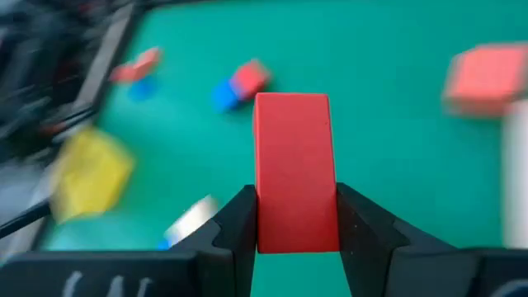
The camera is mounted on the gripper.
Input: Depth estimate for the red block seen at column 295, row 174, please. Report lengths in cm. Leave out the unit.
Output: 9.4
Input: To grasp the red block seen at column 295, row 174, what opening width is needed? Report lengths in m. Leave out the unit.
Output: 0.027
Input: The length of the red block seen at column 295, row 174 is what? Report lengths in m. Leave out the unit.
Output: 0.057
